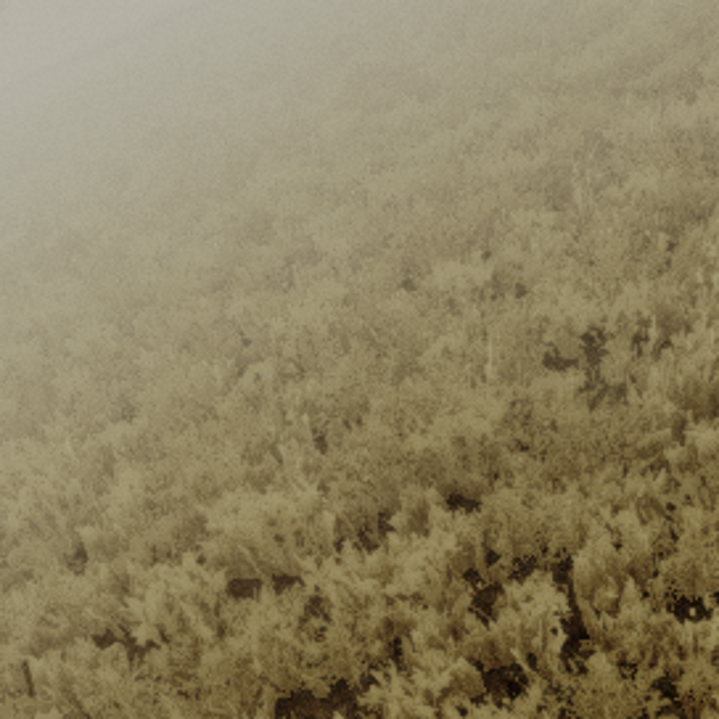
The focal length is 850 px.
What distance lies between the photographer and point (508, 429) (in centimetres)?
572

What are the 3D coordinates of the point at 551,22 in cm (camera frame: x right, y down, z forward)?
(263, -478, 1455)

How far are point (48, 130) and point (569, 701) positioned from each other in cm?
2609

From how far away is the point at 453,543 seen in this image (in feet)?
15.1

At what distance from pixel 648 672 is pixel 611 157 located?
20.5 ft

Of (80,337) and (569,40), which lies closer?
(80,337)

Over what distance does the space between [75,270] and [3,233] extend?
4.24 meters

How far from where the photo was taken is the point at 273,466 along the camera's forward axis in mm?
5984

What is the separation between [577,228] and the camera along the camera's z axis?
8693 millimetres

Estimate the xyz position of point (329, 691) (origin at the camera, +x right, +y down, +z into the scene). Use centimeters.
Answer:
(-16, 179, 436)

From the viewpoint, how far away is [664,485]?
496cm

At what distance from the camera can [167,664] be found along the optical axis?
15.4ft

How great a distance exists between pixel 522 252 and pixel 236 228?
173 inches

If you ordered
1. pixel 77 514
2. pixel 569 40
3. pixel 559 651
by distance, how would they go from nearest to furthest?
1. pixel 559 651
2. pixel 77 514
3. pixel 569 40

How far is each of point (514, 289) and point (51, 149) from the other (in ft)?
61.0

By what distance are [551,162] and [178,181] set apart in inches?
269

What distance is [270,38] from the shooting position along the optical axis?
26339mm

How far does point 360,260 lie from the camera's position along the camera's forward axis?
352 inches

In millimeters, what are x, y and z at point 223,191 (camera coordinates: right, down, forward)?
(-2152, -2437, 13371)

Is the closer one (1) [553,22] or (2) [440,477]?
(2) [440,477]

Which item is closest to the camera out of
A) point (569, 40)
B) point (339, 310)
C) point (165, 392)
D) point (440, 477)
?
point (440, 477)

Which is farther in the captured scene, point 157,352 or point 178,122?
point 178,122

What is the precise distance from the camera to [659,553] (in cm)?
480
